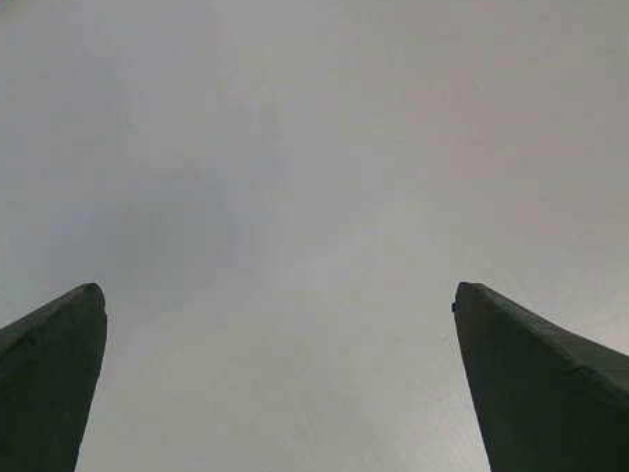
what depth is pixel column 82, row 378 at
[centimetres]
That's 13.0cm.
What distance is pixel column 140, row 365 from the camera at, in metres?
It's 0.291m away.
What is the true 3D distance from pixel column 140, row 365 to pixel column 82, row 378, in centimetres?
They're about 16.8cm apart.
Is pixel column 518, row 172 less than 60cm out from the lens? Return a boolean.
True
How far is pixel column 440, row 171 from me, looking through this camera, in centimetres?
It's roughly 29.0cm from the lens.
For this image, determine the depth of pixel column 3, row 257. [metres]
Roughly 0.295m.
